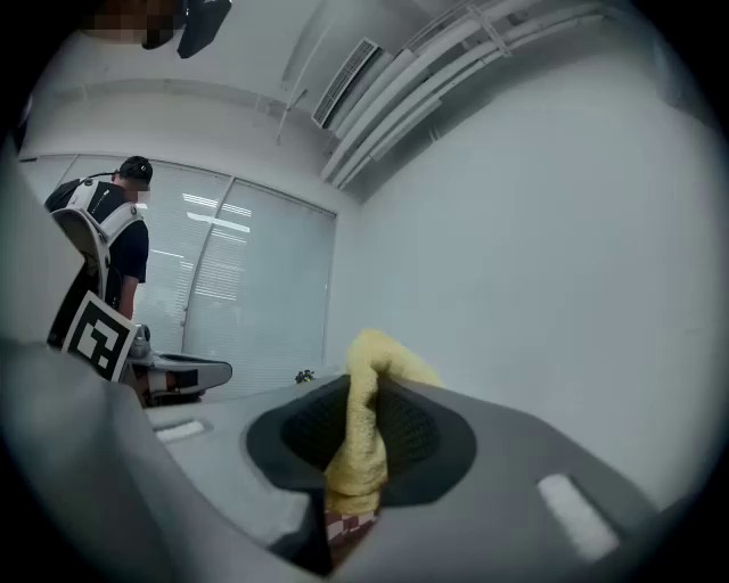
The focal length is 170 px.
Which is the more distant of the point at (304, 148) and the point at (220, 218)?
The point at (304, 148)
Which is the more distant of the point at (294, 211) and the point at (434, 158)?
The point at (294, 211)
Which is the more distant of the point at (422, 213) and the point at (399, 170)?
The point at (399, 170)
